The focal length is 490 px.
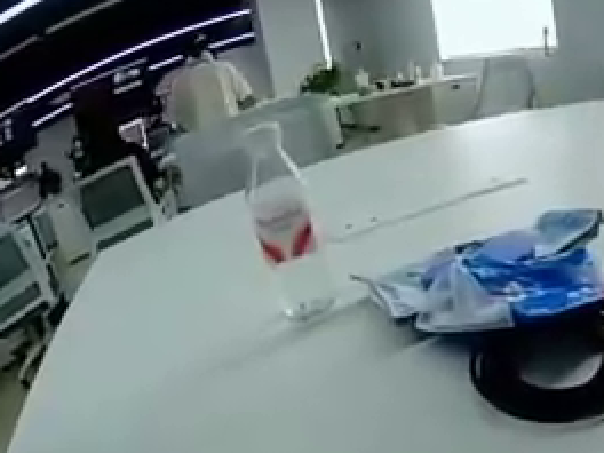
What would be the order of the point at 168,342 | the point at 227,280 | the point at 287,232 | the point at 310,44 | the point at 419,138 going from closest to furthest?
the point at 287,232 < the point at 168,342 < the point at 227,280 < the point at 419,138 < the point at 310,44

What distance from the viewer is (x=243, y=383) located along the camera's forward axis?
1.231 feet

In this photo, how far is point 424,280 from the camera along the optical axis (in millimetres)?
407

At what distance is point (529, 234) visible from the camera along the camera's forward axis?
1.426 feet

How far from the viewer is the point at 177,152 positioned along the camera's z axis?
134.3cm

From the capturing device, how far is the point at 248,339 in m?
0.44

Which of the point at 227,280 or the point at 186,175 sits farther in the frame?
the point at 186,175

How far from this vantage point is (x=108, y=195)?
265.8 cm

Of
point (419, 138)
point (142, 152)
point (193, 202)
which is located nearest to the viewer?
point (419, 138)

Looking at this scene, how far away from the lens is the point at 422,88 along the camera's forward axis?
11.403ft

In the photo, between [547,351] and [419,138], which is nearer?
[547,351]

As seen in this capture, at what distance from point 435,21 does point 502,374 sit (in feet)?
15.93

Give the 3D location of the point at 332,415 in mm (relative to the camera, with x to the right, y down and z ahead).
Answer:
(17, 122, 301)

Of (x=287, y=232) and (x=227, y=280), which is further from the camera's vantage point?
(x=227, y=280)

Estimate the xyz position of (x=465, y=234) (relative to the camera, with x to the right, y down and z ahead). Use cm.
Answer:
(18.0, 0.7, 51.6)

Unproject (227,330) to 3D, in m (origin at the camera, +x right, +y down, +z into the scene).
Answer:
(-0.077, 0.098, 0.476)

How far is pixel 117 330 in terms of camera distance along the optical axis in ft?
1.95

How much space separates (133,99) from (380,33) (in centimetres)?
329.5

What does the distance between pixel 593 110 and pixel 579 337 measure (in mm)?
1102

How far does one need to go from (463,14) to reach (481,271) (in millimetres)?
4415

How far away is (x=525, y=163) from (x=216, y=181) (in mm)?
862

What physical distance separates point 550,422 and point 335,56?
726.3 centimetres

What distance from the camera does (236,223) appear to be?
87.7 cm
